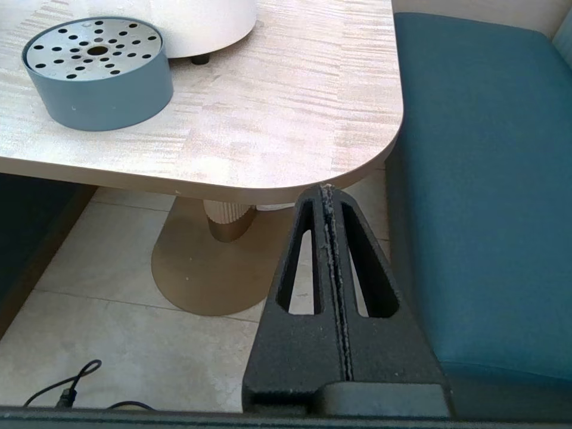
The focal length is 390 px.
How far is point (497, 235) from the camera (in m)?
0.60
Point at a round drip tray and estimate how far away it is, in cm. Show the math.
Pixel: (95, 60)
Endpoints: (36, 87), (167, 59)
Apparent size = √((167 − 36)² + (87 − 59)²) = 134 px
True size ≈ 11.0 cm
Distance from the camera = focal length × true size / apparent size = 390 × 11.0 / 134 = 32.0 cm
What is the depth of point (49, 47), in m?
0.34
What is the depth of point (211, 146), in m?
0.33
